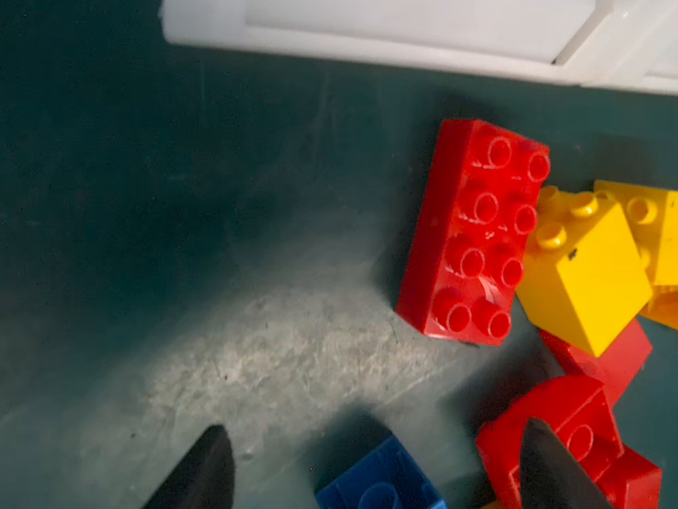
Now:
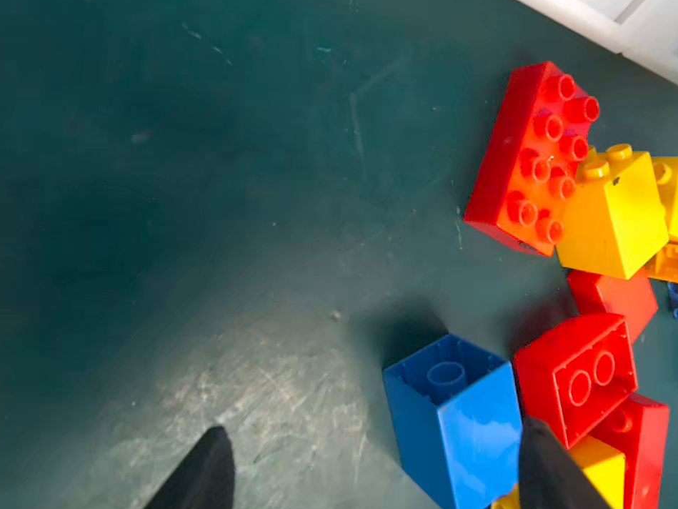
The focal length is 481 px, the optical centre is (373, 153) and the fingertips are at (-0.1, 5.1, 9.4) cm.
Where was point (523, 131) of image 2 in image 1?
[449, 214]
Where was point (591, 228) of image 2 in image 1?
[550, 301]
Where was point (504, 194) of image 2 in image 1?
[430, 295]
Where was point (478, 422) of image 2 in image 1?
out of view
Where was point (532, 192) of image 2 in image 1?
[465, 287]
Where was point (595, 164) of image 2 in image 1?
[549, 232]
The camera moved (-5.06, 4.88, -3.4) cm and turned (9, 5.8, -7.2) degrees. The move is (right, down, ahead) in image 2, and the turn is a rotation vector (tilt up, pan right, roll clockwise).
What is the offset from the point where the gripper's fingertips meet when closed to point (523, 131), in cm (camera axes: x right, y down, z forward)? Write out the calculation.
Match in image 1: (449, 214)
Lens distortion: small
Corrected for the turn = (449, 214) rotated by (-9, -5.8, 7.2) degrees = (388, 298)
Parallax in y = 298 - 131 = 167 px
Pixels from centre = 298 - 153 = 145 px
Depth = (focal length * move down - pixels from centre * move ahead) / parallax = (481 * 4.88 - 145 * (-3.4)) / 167 = (2347.28 - (-493)) / 167 = 2840.28 / 167 = 17.0 cm
Right of the camera = (x - centre x) * depth / focal length = (523 - 373) * 17.0 / 481 = 5.3 cm
Down from the camera = (y - centre y) * depth / focal length = (131 - 153) * 17.0 / 481 = -0.8 cm
From the fingertips = (right, down, depth) - fingertips = (5.3, -0.8, 17.0) - (-0.1, 5.1, 9.4) = (5.4, -5.9, 7.6) cm
Is that point where the fingertips would close? no
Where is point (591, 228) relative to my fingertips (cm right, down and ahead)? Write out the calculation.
Match in image 1: (550, 301)
Lens distortion: small
Corrected for the turn = (550, 301) rotated by (-9, -5.8, 7.2) degrees = (481, 402)
Parallax in y = 402 - 228 = 174 px
Pixels from centre = 402 - 153 = 249 px
Depth = (focal length * move down - pixels from centre * move ahead) / parallax = (481 * 4.88 - 249 * (-3.4)) / 174 = (2347.28 - (-846.6)) / 174 = 3193.88 / 174 = 18.4 cm
Right of the camera ≈ 8.4 cm
Down from the camera ≈ 2.7 cm
From the fingertips = (right, down, depth) - fingertips = (8.4, 2.7, 18.4) - (-0.1, 5.1, 9.4) = (8.5, -2.4, 9.0) cm
Is that point where the fingertips would close? no
